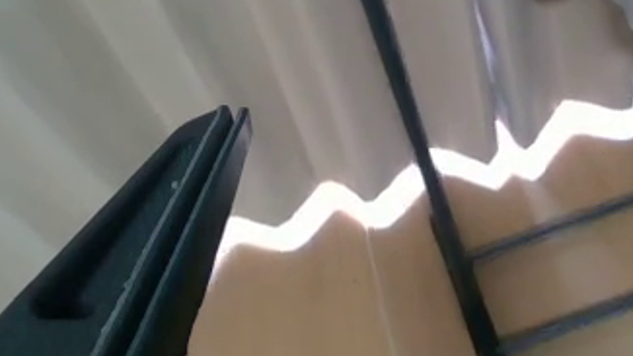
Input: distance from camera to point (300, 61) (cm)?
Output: 79.0 cm.
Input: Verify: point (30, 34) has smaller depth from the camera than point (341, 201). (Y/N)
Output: Y.
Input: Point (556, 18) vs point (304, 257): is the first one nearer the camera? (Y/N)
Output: Y.
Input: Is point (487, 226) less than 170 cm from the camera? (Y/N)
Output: Y.
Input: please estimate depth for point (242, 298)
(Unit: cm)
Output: 103.9 cm.
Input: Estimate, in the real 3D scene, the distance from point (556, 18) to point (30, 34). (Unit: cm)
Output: 64.1 cm.
